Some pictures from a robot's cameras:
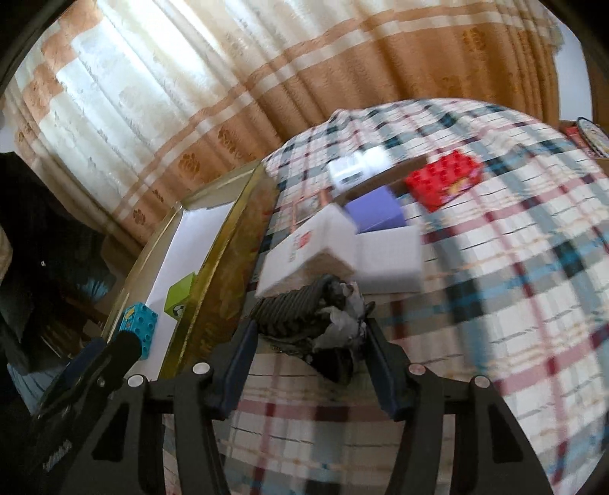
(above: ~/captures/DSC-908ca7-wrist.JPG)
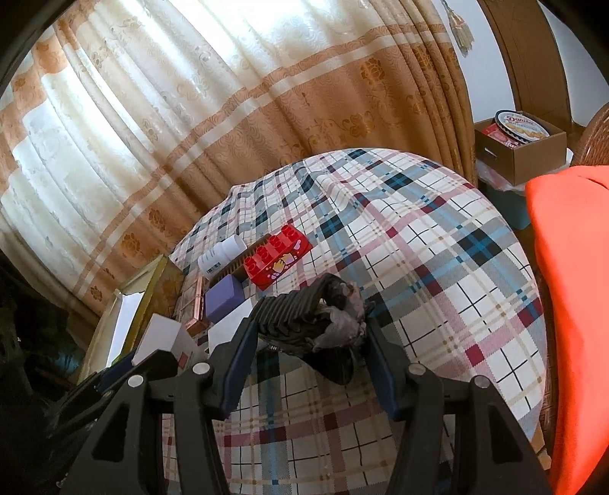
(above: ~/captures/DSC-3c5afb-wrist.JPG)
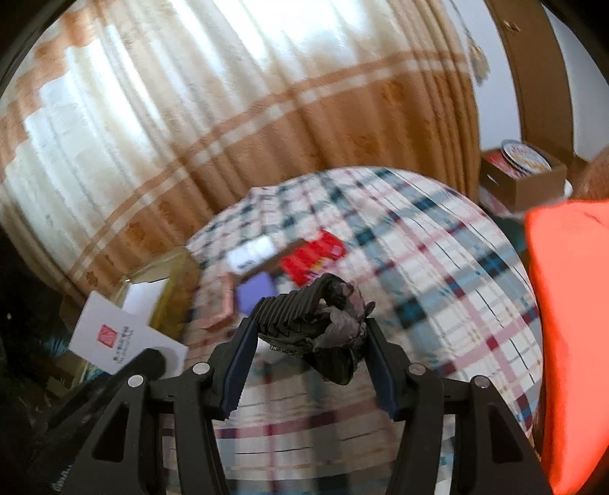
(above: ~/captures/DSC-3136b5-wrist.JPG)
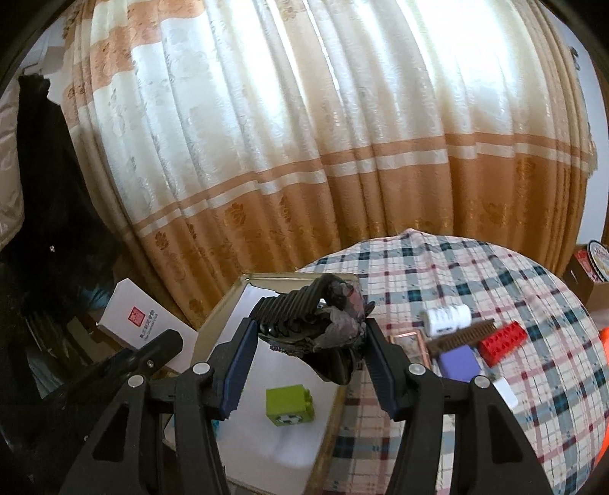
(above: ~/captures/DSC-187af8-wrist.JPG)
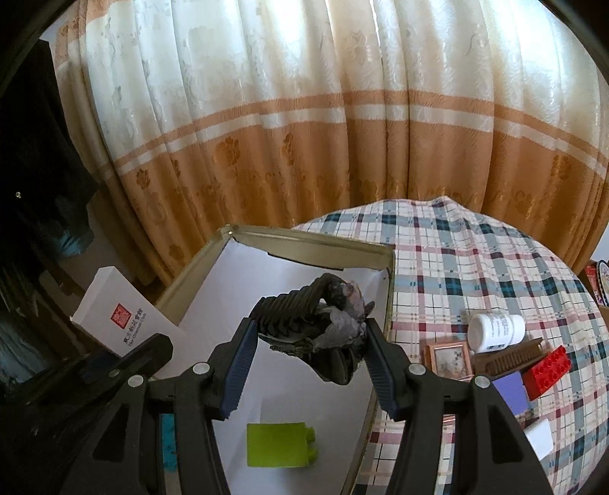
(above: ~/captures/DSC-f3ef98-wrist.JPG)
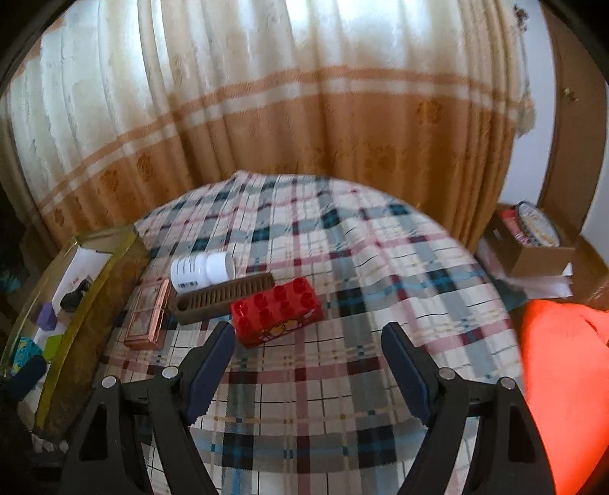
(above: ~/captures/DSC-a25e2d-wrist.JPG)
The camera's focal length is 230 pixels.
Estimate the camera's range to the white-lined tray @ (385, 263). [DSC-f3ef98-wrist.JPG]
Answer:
Roughly 22.4 cm.
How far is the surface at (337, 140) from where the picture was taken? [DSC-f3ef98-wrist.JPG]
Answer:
Roughly 44.6 cm.
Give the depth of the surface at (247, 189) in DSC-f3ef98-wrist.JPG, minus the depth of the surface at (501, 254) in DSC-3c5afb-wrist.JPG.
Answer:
53.4 cm.
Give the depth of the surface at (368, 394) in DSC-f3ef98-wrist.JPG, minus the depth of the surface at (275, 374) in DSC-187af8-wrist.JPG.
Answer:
-10.2 cm.
